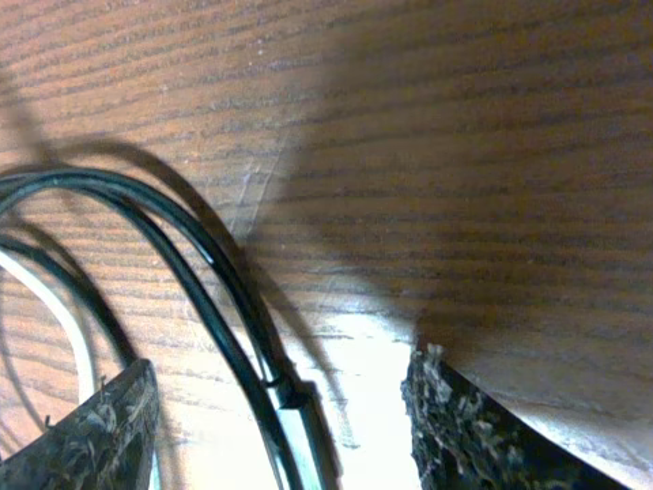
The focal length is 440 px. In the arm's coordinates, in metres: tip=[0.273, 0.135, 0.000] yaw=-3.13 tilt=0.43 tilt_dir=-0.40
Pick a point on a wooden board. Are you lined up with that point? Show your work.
Wooden board: pixel (444, 154)
Going straight down, the gripper lands at: (297, 372)
Offset right in the picture ≈ 0.029 m
Offset up in the picture ≈ 0.053 m
Picture right, in the arm's axes = (cos(yaw), sin(yaw)) = (cos(-3.13), sin(-3.13)) = (-1.000, -0.012)
Picture up, in the arm's axes = (-sin(yaw), cos(yaw)) = (0.012, -1.000)
Move = offset right * picture right + offset up * picture up = 0.029 * (-1.000, -0.012) + 0.053 * (0.012, -1.000) = (-0.028, -0.053) m
New position = tip + move = (0.273, 0.135) + (-0.028, -0.053) = (0.245, 0.082) m
Length of the move = sqrt((-0.028)^2 + (-0.053)^2) = 0.060 m
Lined up (within 0.02 m)? 0.060 >= 0.02, so no
